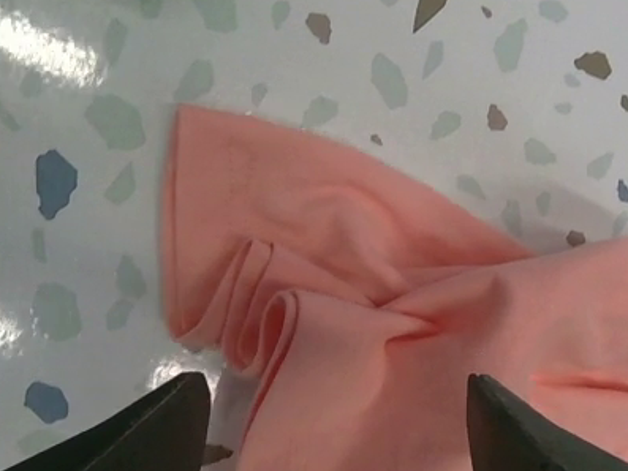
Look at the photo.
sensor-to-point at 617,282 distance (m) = 0.21
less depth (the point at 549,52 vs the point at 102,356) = point at 102,356
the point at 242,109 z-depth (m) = 0.22
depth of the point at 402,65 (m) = 0.23
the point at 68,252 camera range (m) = 0.21
